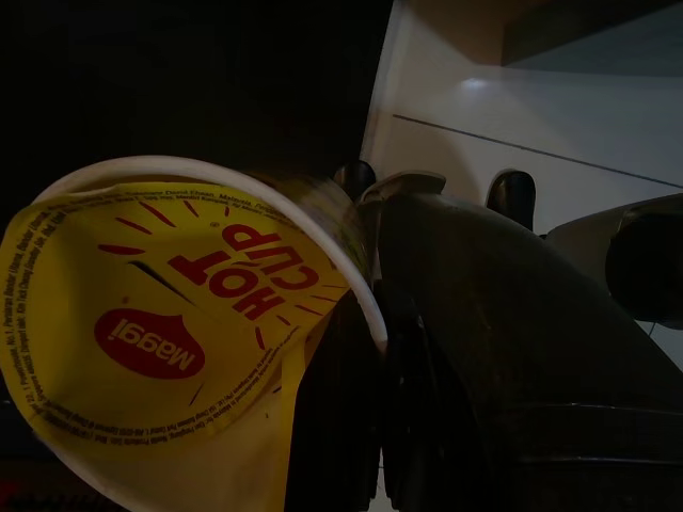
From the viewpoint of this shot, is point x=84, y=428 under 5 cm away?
no

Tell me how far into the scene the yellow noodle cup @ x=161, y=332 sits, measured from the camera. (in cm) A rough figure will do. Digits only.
12

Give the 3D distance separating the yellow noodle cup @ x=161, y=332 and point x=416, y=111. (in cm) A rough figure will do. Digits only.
54

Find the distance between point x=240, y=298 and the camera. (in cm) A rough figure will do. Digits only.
13

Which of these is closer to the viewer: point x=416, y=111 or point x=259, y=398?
point x=259, y=398

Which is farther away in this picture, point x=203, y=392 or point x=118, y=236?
point x=203, y=392

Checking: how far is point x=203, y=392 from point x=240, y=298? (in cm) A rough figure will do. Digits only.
3

